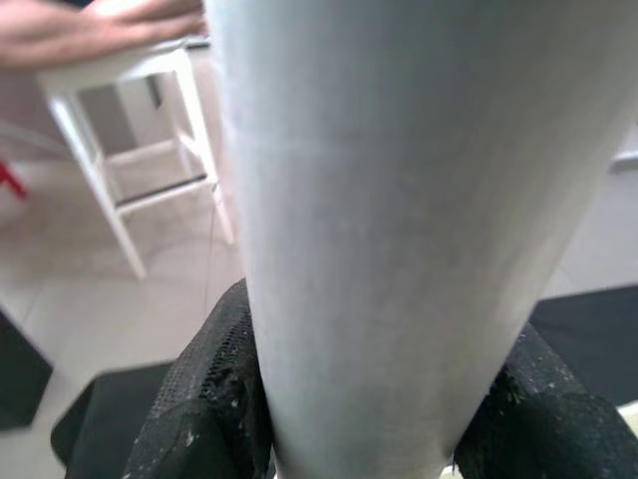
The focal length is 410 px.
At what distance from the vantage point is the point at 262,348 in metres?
0.059

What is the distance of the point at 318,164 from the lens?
45 millimetres

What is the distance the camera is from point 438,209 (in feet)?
0.149

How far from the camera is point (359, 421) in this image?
57 mm

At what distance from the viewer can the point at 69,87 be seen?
3.175ft

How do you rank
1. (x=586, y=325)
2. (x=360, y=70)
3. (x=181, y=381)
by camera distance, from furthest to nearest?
1. (x=586, y=325)
2. (x=181, y=381)
3. (x=360, y=70)

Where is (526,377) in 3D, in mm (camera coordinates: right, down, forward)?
(31, 20, 60)

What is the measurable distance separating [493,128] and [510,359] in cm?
3.8

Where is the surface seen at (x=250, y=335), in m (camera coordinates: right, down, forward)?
(-0.011, 0.015, 0.067)

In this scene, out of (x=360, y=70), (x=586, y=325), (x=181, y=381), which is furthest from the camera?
(x=586, y=325)

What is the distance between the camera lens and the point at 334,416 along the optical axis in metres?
0.057

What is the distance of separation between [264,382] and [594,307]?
0.264 metres

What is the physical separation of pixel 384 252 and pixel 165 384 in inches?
1.49

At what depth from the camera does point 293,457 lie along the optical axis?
0.223 feet

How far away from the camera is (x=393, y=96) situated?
1.58 inches

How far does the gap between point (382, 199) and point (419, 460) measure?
44 mm

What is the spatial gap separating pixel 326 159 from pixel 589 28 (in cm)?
2.7

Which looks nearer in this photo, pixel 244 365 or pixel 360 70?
pixel 360 70

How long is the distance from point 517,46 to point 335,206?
0.024 meters

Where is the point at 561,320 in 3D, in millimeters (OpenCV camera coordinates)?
(148, 48, 249)

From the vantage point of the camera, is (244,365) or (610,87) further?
(244,365)

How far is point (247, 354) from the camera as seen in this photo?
0.064 metres
